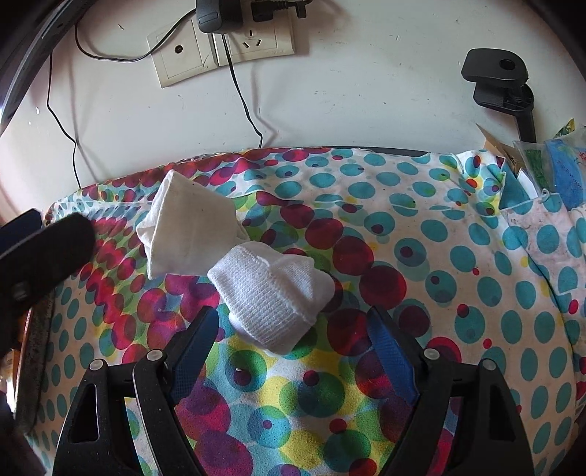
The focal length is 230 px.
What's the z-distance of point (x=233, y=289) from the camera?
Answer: Depth: 9.3 cm.
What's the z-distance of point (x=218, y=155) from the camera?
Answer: Depth: 26.2 cm.
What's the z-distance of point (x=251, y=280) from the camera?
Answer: Depth: 9.3 cm.
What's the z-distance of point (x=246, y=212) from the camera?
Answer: Depth: 18.9 cm.
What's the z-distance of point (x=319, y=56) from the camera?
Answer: Depth: 17.2 cm.
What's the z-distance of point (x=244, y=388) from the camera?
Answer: Depth: 10.3 cm.
